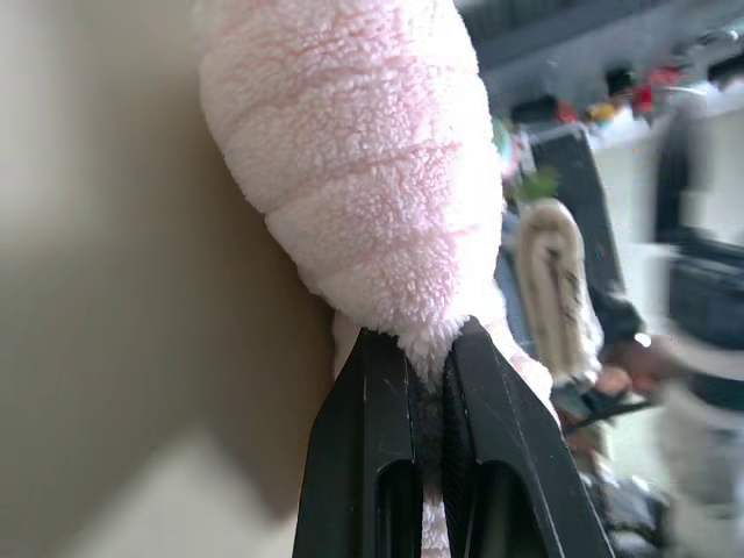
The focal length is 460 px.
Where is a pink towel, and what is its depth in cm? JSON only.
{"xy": [347, 105], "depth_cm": 6.3}
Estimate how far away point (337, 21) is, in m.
0.063
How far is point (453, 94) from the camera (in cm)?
7.0
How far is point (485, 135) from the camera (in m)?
0.077
